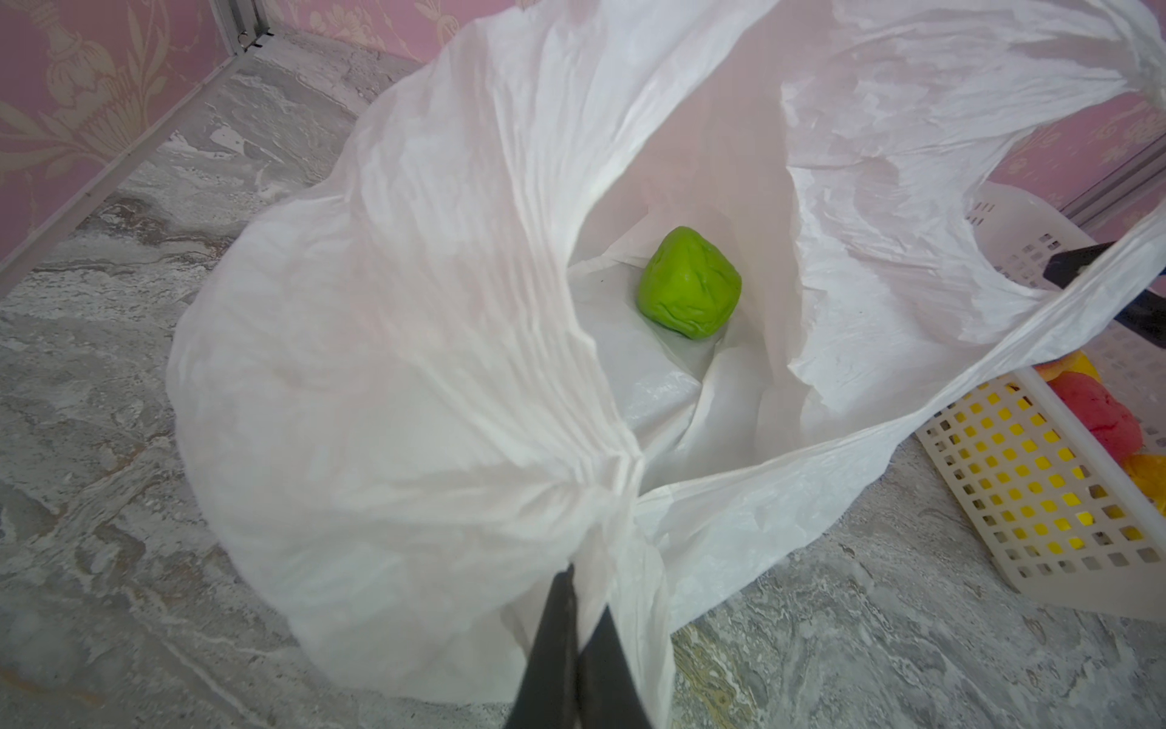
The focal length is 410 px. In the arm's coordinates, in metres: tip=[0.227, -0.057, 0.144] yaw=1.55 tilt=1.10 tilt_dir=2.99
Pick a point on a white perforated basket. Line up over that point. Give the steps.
White perforated basket: pixel (1038, 454)
Spot straight below the gripper: (505, 636)
Gap right in the image ≈ 0.315 m
Gap up in the image ≈ 0.086 m
Image right, in the arm's axes = (cos(yaw), sin(yaw)) = (cos(1.55), sin(1.55)) = (0.021, 1.000)
Image up, in the arm's axes = (-sin(yaw), cos(yaw)) = (-1.000, 0.021)
Move = gap right · image right + gap up · image up = 0.315 · (0.021, 1.000) + 0.086 · (-1.000, 0.021) = (-0.079, 0.317) m
Target = tip + move = (0.227, -0.057) + (-0.079, 0.317) = (0.148, 0.260) m
Length of the move = √((-0.079)² + 0.317²) = 0.327 m
Lined up to begin with (within 0.02 m)? 0.327 ≥ 0.02, so no
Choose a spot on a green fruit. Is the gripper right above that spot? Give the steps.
Green fruit: pixel (690, 282)
Spot straight below the gripper: (505, 636)
Gap right in the image ≈ 0.109 m
Gap up in the image ≈ 0.200 m
Image right, in the arm's axes = (cos(yaw), sin(yaw)) = (cos(1.55), sin(1.55)) = (0.021, 1.000)
Image up, in the arm's axes = (-sin(yaw), cos(yaw)) = (-1.000, 0.021)
Move = gap right · image right + gap up · image up = 0.109 · (0.021, 1.000) + 0.200 · (-1.000, 0.021) = (-0.198, 0.113) m
Target = tip + move = (0.227, -0.057) + (-0.198, 0.113) = (0.029, 0.056) m
Length of the move = √((-0.198)² + 0.113²) = 0.228 m
Lined up (within 0.02 m)? 0.228 ≥ 0.02, so no
